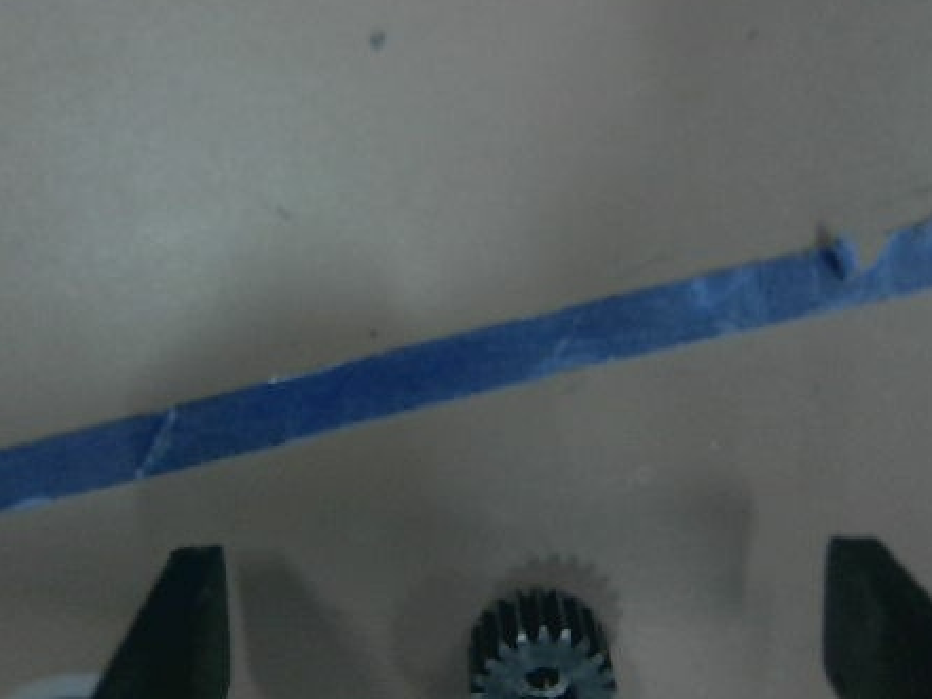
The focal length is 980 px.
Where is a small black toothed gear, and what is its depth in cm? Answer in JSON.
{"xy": [537, 643], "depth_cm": 14.6}
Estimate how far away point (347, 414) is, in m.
0.148
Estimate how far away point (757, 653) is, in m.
0.157
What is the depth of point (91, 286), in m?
0.144
